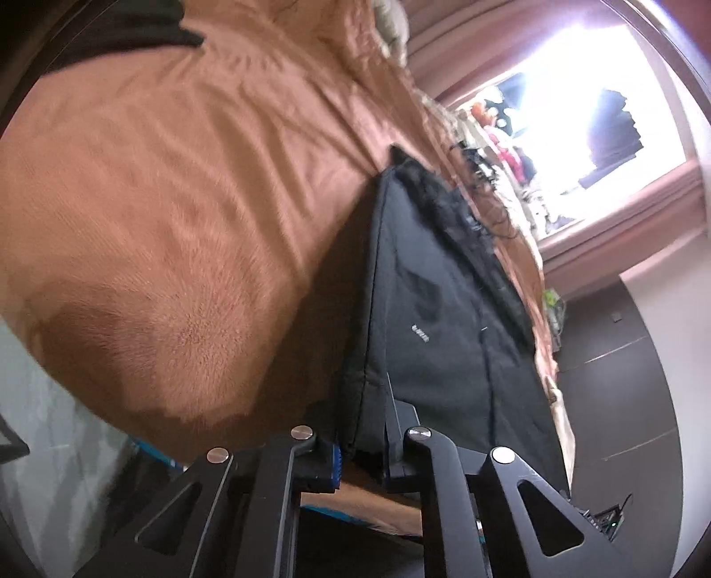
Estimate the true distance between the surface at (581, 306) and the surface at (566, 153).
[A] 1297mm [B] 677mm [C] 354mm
[A] 1297mm
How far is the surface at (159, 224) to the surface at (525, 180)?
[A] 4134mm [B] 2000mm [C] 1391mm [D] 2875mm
[B] 2000mm
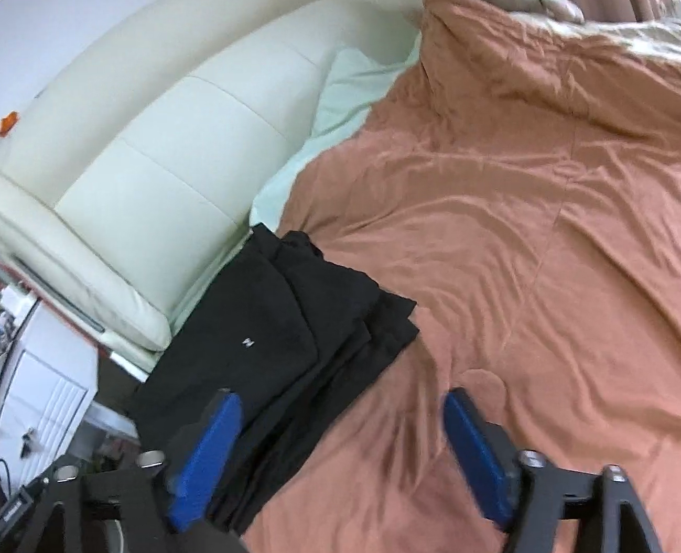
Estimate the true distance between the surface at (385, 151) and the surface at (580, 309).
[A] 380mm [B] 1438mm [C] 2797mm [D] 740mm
[A] 380mm
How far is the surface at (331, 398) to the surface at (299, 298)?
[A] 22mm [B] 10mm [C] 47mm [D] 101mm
[D] 101mm
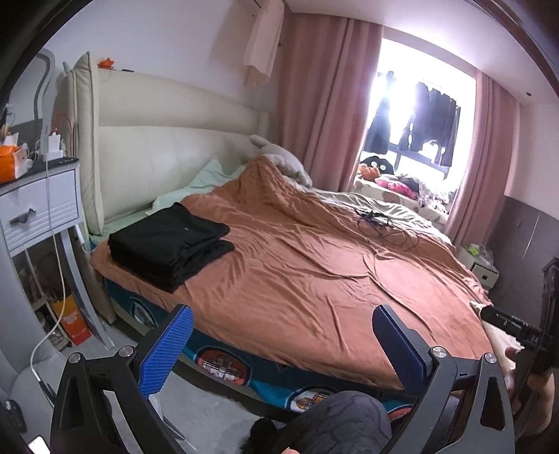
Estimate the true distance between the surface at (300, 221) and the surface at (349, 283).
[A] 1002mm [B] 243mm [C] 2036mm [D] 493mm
[D] 493mm
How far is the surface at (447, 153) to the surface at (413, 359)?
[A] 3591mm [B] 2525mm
[B] 2525mm
